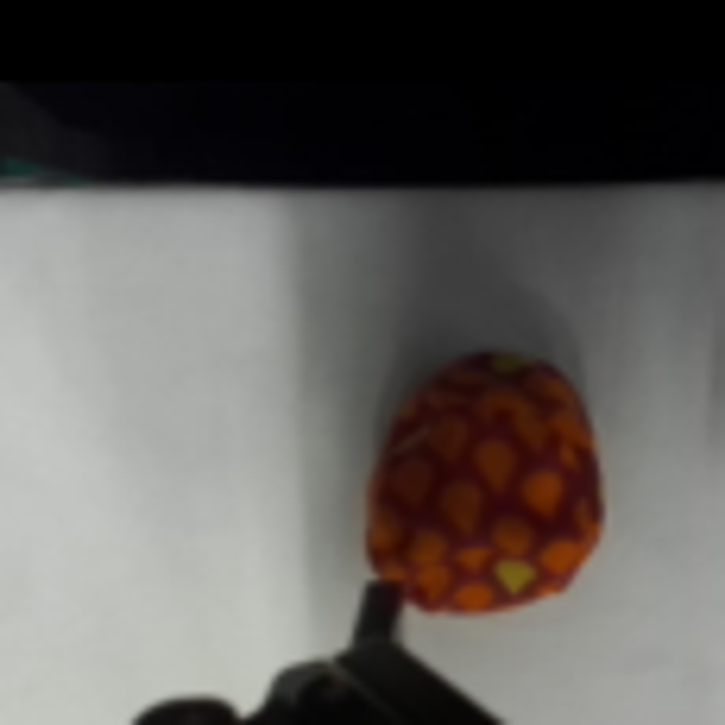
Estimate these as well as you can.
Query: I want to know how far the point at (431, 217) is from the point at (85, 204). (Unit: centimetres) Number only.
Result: 9.5
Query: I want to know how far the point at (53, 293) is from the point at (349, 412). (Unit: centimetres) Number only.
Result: 8.9
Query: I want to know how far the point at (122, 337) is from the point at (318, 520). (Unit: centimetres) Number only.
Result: 7.6
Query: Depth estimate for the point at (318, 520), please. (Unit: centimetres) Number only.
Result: 23.0
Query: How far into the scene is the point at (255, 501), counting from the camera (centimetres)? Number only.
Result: 23.2
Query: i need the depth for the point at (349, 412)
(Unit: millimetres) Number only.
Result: 228
